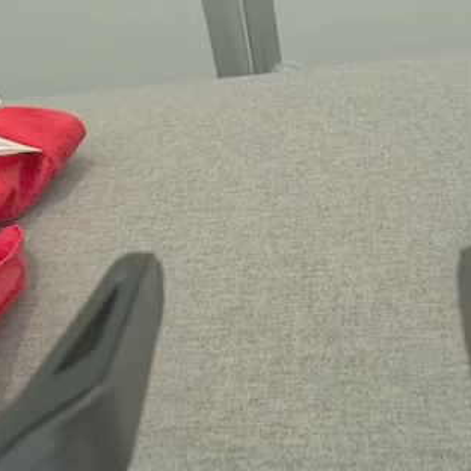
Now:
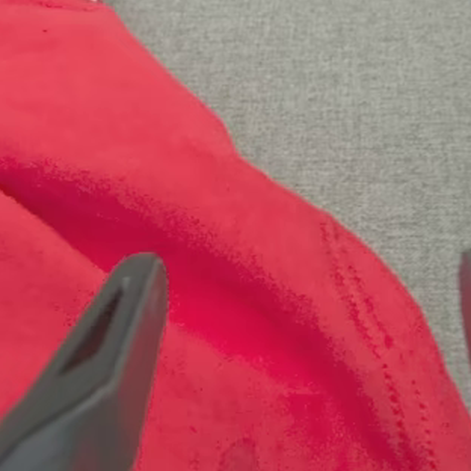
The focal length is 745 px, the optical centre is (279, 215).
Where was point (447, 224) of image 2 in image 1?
out of view
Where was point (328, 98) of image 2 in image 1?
[441, 193]
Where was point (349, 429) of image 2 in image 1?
out of view
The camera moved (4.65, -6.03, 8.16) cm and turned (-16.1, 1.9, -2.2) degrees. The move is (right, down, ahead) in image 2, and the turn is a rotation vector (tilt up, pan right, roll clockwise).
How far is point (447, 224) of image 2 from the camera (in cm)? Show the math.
Same point in image 1: out of view, so can't triangulate
Depth ≈ 19.3 cm
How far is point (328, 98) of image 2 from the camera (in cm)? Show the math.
Same point in image 1: (441, 193)
Lens distortion: small
With the camera's turn undone = (441, 193) rotated by (16.1, -1.9, 2.2) degrees = (427, -17)
Disparity in y = -17 - 98 = -115 px
Pixels from centre = -17 - 215 = -232 px
Depth = (focal length · move down - pixels from centre · move ahead) / disparity = (745 · (-6.03) - (-232) · 8.16) / (-115) = (-4492.35 - (-1893.12)) / (-115) = -2599.23 / (-115) = 22.6 cm
